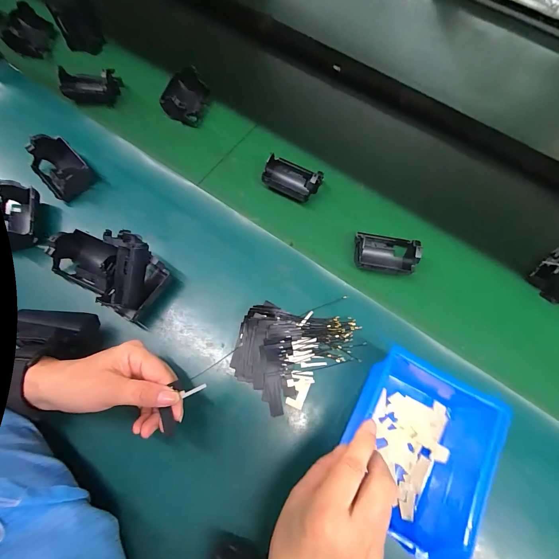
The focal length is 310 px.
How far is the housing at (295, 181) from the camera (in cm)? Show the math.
Opposite edges: (263, 169), (318, 189)
Actual size ≈ 7.8 cm
Size in pixels = √((318 - 263)² + (189 - 169)²) = 59 px
Distance from the camera = focal length × actual size / size in pixels = 310 × 7.8 / 59 = 41.0 cm
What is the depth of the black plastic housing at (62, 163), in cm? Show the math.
Opposite edges: (32, 136), (82, 193)
Actual size ≈ 9.5 cm
Size in pixels = √((82 - 32)² + (193 - 136)²) = 76 px
Distance from the camera = focal length × actual size / size in pixels = 310 × 9.5 / 76 = 38.8 cm
